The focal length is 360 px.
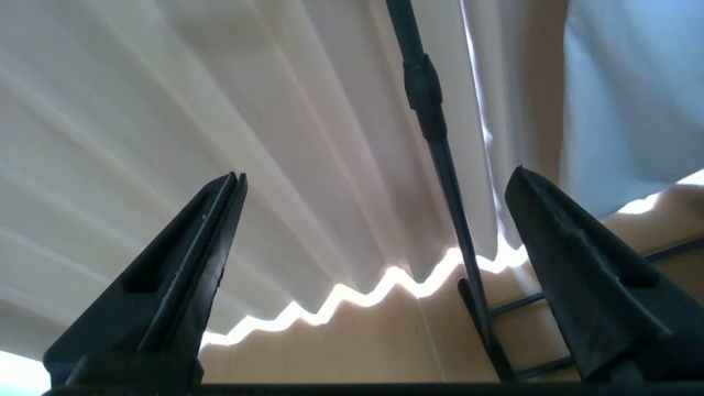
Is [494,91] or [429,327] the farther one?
[429,327]

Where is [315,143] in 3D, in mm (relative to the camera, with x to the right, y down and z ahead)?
(-66, -107, 738)

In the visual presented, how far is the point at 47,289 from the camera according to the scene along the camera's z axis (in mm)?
931

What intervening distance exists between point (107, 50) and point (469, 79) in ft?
1.919

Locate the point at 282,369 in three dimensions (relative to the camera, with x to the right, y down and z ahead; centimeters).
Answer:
(-20.7, 54.3, 113.8)

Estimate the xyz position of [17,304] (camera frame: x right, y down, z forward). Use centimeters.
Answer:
(-84.9, 27.8, 93.1)

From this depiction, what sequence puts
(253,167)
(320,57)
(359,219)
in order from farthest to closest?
(359,219)
(253,167)
(320,57)

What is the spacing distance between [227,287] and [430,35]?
84.2 centimetres

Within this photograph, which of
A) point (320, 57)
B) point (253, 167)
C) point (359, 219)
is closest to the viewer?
point (320, 57)

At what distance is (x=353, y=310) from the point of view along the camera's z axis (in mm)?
1162

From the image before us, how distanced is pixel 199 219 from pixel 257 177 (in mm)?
664

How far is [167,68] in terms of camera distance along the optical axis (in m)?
0.572

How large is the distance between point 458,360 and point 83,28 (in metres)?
1.051

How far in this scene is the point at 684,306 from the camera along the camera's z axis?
94 mm

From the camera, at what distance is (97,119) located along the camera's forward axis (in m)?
0.612

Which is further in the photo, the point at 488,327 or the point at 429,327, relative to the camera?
the point at 429,327

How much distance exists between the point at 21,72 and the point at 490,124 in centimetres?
79.1

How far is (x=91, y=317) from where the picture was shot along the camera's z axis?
9.4 cm

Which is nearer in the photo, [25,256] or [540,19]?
[540,19]

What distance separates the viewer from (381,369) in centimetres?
102.3

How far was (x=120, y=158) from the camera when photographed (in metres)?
0.671

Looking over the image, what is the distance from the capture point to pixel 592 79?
555 millimetres

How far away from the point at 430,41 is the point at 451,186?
0.906 feet
